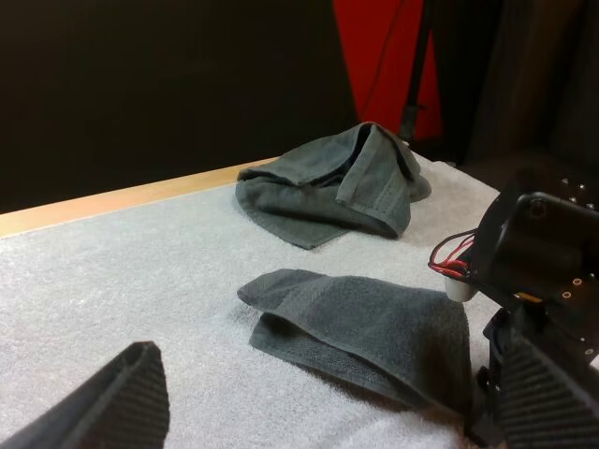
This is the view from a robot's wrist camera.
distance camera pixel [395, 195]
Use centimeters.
69.8 centimeters
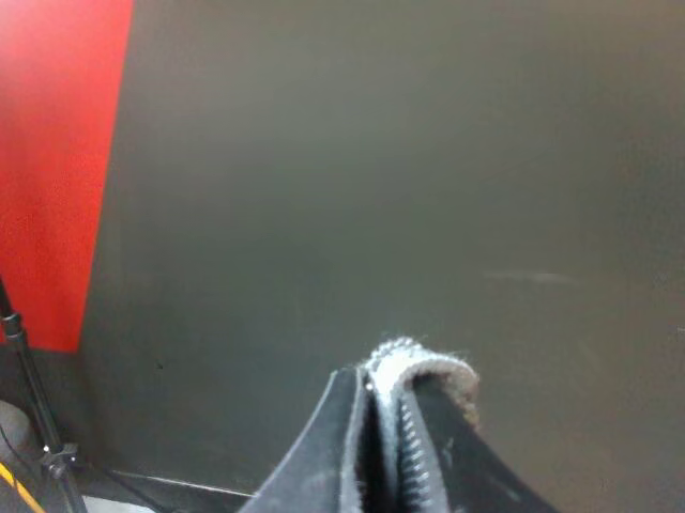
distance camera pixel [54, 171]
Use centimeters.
87.9 centimeters
